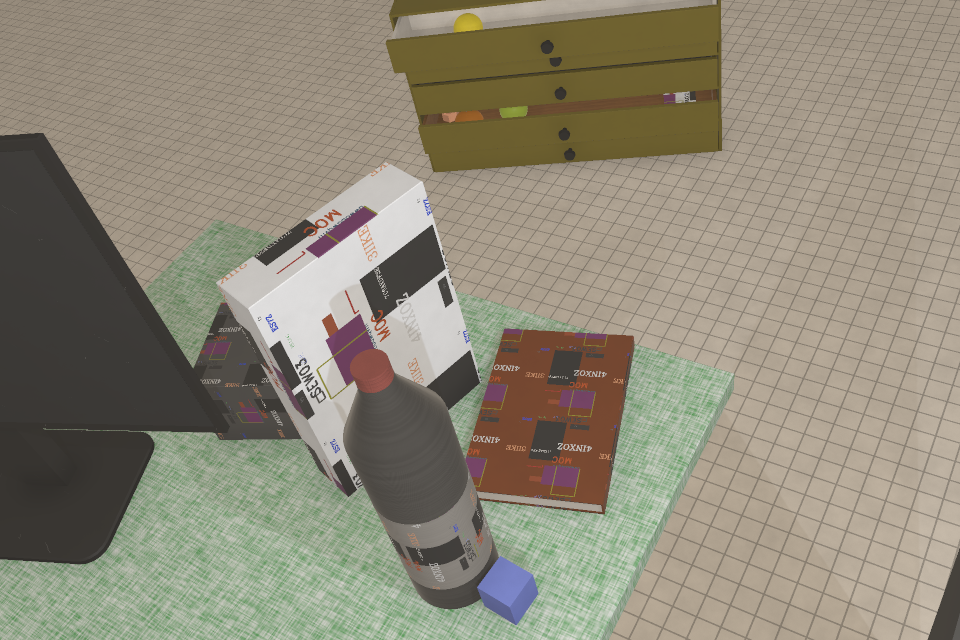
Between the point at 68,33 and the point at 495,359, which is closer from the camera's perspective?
the point at 495,359

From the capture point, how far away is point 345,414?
3.089 ft

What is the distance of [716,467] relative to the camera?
5.528 ft

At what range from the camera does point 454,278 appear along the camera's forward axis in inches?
84.58

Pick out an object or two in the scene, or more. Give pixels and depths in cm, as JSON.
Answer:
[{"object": "cube", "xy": [508, 590], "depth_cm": 85.7}, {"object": "box", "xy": [351, 307], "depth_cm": 87.9}]

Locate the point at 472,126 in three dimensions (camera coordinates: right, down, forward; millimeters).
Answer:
(-18, -462, 2252)

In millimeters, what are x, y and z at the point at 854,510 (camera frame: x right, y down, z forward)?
(627, 319, 1579)

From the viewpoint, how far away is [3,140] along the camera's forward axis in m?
0.674

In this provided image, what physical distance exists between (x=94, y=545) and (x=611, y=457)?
0.560 metres

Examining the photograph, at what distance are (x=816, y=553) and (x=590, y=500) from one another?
78.2 centimetres

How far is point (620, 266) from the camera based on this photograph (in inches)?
81.64

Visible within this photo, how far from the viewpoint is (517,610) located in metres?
0.862

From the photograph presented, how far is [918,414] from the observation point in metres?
1.680

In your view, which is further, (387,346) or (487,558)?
(387,346)

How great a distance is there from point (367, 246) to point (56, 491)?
0.511 meters

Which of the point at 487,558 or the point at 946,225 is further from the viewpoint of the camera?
the point at 946,225

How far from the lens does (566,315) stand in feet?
6.577

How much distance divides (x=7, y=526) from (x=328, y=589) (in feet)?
1.306
